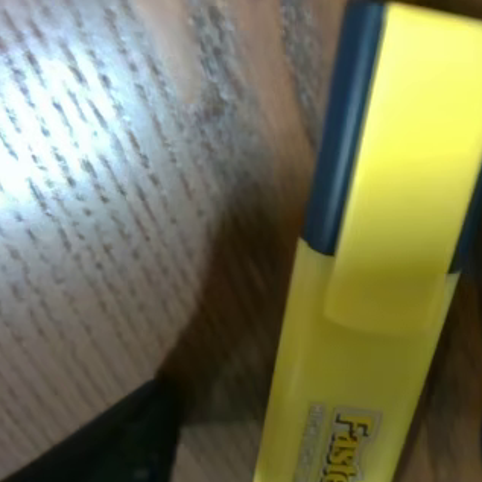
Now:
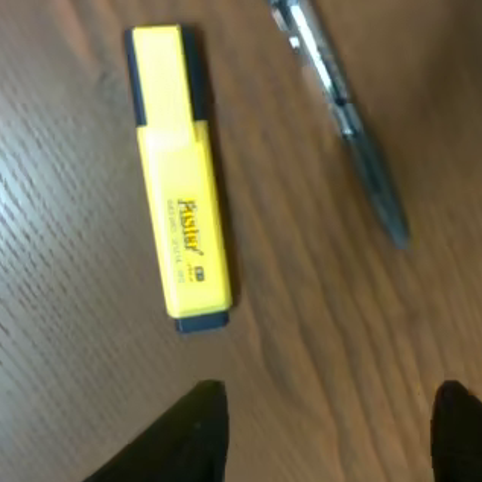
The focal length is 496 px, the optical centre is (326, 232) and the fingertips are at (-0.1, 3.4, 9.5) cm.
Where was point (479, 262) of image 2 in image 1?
out of view
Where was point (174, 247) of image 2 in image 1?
out of view
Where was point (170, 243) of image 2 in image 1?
[290, 479]
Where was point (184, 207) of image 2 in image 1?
[344, 431]
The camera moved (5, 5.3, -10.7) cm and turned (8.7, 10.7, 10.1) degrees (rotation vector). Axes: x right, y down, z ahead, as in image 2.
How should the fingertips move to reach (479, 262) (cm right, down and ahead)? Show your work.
In image 1: out of view, so can't triangulate
Estimated depth: about 24.1 cm
Right of the camera = (x - centre x) * depth / focal length = (479 - 326) * 24.1 / 496 = 7.4 cm
Down from the camera = (y - centre y) * depth / focal length = (262 - 232) * 24.1 / 496 = 1.5 cm
Offset = (right, down, depth) - fingertips = (7.4, 1.5, 24.1) - (-0.1, 3.4, 9.5) = (7.5, -1.9, 14.6) cm
Between the fingers? no
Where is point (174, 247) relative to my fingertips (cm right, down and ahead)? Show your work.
In image 1: out of view, so can't triangulate
Estimated depth: about 19.1 cm
Right of the camera = (x - centre x) * depth / focal length = (174 - 326) * 19.1 / 496 = -5.9 cm
Down from the camera = (y - centre y) * depth / focal length = (247 - 232) * 19.1 / 496 = 0.6 cm
Offset = (right, down, depth) - fingertips = (-5.9, 0.6, 19.1) - (-0.1, 3.4, 9.5) = (-5.8, -2.8, 9.6) cm
Between the fingers? no
